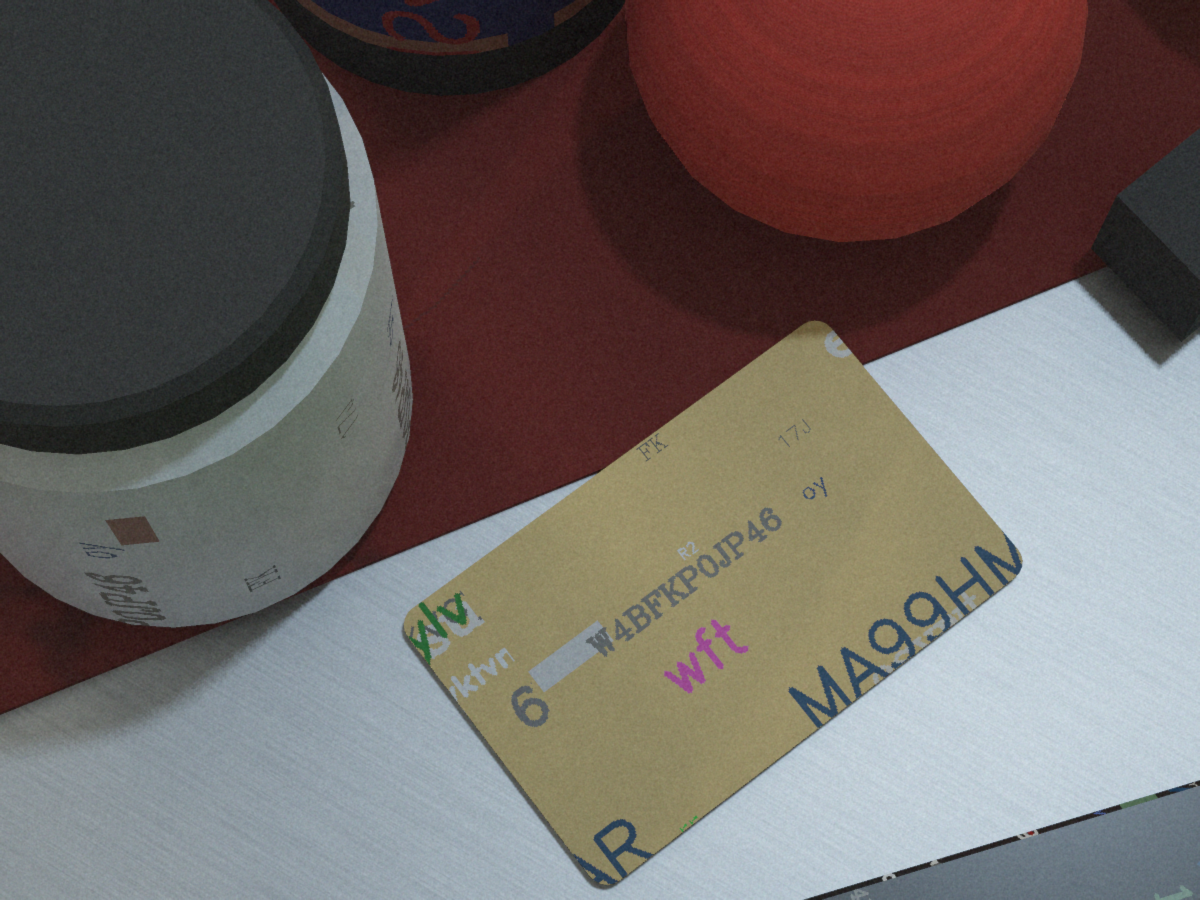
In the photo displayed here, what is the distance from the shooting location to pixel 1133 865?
31.9 centimetres

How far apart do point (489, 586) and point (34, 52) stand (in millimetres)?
119

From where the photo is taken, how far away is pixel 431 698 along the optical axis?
395mm

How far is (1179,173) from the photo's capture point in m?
0.399

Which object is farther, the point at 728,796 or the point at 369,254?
the point at 728,796

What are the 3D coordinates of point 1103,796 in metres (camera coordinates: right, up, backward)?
(0.078, -0.054, -0.391)

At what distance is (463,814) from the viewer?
0.389 m

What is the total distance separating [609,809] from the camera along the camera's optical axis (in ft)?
1.271

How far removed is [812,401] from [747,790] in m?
0.065

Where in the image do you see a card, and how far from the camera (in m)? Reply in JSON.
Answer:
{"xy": [711, 600], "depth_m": 0.398}

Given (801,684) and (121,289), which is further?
(801,684)

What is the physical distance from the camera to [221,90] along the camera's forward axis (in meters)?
0.319

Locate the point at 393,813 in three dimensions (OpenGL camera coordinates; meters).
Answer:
(-0.032, -0.056, -0.389)

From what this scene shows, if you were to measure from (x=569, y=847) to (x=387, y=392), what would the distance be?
0.250 feet

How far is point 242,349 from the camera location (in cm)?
31.0

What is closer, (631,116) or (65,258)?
(65,258)

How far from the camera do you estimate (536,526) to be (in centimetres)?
40.2
